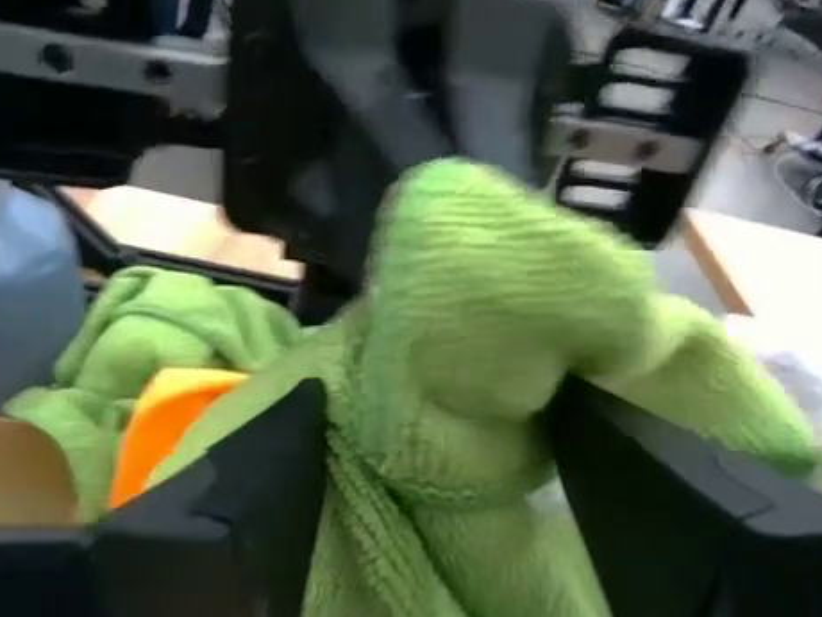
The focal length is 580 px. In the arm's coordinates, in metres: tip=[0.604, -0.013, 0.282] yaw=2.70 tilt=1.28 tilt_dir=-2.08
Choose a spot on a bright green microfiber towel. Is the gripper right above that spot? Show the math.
Bright green microfiber towel: pixel (474, 333)
Where the gripper would land: (436, 410)
Gap right in the image ≈ -0.004 m
Gap up in the image ≈ -0.013 m (measured in the arm's xy plane; from this camera angle, the point appears above the landing spot)
Image right, in the arm's axes = (cos(yaw), sin(yaw)) = (cos(2.70), sin(2.70)) = (-0.904, 0.427)
Image up, in the arm's axes = (-sin(yaw), cos(yaw)) = (-0.427, -0.904)
Move = gap right × image right + gap up × image up = -0.004 × (-0.904, 0.427) + (-0.013) × (-0.427, -0.904) = (0.009, 0.010) m
New position = tip + move = (0.604, -0.013) + (0.009, 0.010) = (0.613, -0.003) m
Length of the move = √(0.009² + 0.010²) = 0.013 m
Lined up (within 0.02 m)? 0.013 < 0.02, so yes
